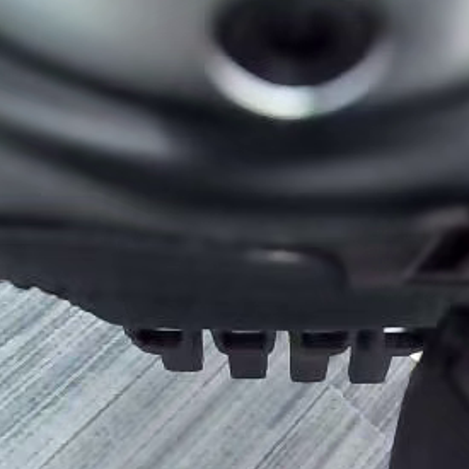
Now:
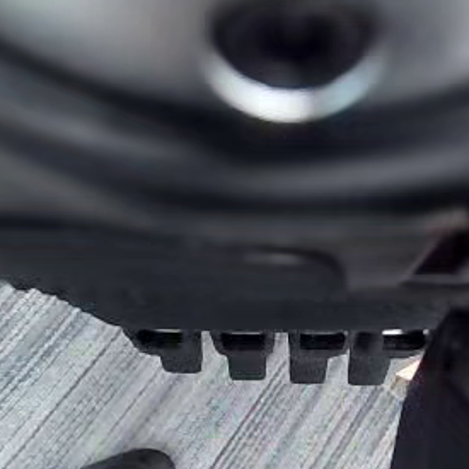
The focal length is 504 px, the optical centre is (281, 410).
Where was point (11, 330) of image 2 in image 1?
[42, 358]
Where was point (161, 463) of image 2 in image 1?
out of view
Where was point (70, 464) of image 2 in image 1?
out of view
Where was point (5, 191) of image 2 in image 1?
on the gripper
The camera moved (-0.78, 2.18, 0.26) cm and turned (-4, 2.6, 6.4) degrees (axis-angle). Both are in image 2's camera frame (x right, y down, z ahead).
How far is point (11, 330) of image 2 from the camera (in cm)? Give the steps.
Same point in image 1: (42, 358)
Lens distortion: small
With the camera's turn undone = (42, 358) rotated by (4, -2.6, -6.4) degrees = (5, 350)
Parallax in y = 350 - 330 = 20 px
Pixels from centre = 350 - 410 = -60 px
Depth = (focal length * move down - pixels from centre * move ahead) / parallax = (504 * 2.18 - (-60) * 0.26) / 20 = (1098.72 - (-15.6)) / 20 = 1114.32 / 20 = 55.7 cm
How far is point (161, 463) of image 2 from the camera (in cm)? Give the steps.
Same point in image 1: out of view, so can't triangulate
Depth: about 56.6 cm
